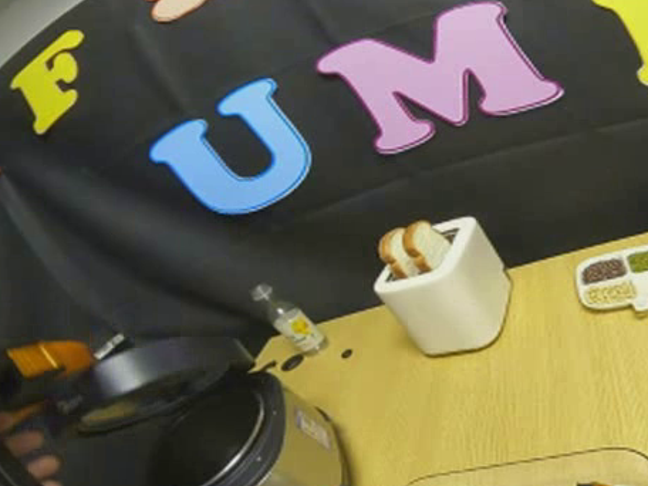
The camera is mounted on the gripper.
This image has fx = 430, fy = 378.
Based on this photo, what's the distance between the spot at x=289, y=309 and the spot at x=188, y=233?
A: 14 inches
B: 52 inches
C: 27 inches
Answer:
A
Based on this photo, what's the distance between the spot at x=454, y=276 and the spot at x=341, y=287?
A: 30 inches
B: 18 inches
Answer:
B
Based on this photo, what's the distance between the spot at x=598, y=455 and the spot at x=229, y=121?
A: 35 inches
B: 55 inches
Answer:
A
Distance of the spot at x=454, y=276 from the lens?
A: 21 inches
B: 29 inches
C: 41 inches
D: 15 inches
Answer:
A
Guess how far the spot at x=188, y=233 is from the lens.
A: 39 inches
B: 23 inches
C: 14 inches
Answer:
A
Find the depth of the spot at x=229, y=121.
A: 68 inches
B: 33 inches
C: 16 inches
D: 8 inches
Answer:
B
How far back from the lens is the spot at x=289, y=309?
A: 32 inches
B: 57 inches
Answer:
A
